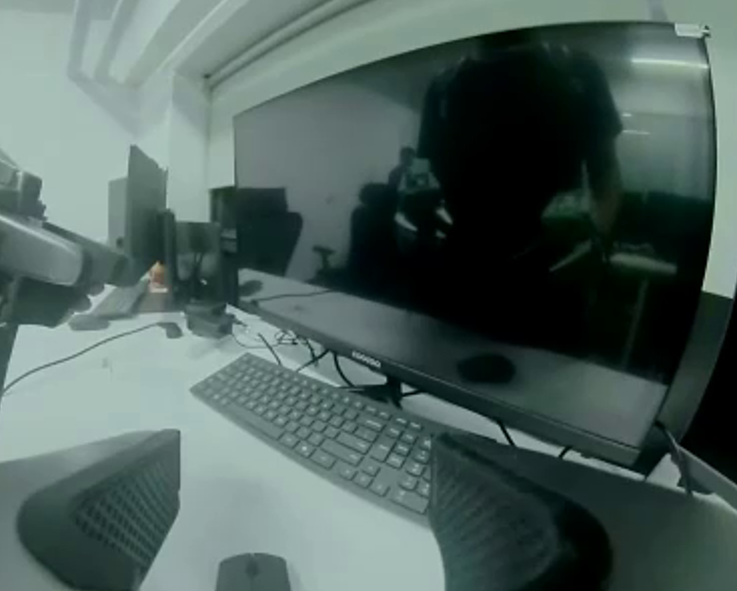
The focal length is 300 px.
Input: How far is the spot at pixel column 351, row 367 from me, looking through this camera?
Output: 22.3 in
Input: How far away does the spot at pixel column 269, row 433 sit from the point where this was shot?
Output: 13.7 in
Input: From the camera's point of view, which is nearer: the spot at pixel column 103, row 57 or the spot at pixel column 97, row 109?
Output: the spot at pixel column 103, row 57
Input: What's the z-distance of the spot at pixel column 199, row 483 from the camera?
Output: 10.5 in
